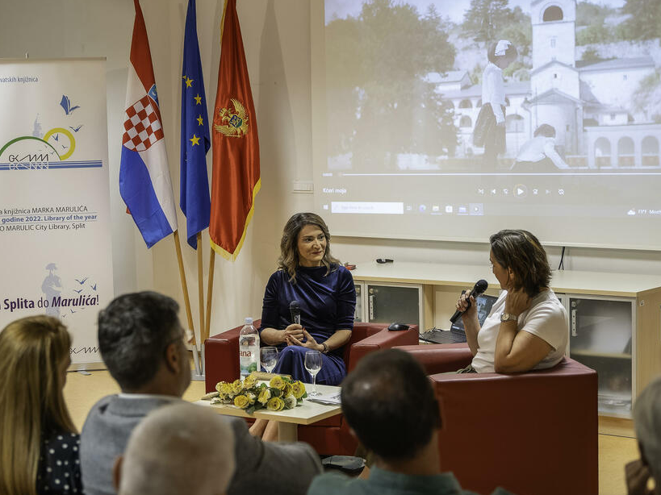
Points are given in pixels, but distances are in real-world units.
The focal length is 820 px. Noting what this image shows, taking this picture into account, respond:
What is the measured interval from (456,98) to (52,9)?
3.37 metres

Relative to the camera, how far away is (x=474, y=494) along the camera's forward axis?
1594mm

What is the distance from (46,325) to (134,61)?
4.17 metres

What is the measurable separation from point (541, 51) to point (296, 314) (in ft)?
7.45

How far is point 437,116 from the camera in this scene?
5.43 m

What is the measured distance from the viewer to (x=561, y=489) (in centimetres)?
323

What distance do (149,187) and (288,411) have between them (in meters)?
2.98

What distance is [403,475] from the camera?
1.59m

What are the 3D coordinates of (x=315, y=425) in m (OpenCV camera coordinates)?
(-0.07, 0.82, 3.79)

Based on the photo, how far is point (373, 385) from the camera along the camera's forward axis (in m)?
1.65

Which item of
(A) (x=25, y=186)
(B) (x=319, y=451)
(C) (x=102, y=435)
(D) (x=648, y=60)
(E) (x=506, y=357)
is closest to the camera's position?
(C) (x=102, y=435)

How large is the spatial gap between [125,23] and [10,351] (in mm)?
4786

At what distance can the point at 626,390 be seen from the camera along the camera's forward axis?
14.6ft

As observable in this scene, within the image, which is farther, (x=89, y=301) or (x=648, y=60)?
(x=89, y=301)

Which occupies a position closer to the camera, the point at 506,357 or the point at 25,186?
the point at 506,357

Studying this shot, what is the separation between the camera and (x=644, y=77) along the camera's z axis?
15.4 ft

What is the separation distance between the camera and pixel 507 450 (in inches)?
127

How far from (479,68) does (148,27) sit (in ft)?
8.50

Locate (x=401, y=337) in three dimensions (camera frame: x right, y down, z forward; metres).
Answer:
(0.36, 0.46, 4.21)

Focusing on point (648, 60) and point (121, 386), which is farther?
point (648, 60)

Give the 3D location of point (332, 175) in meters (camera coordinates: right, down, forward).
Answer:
(0.01, -0.52, 5.87)

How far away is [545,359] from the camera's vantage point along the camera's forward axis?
10.9ft

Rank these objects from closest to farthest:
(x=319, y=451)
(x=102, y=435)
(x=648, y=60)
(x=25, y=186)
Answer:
(x=102, y=435) < (x=319, y=451) < (x=648, y=60) < (x=25, y=186)
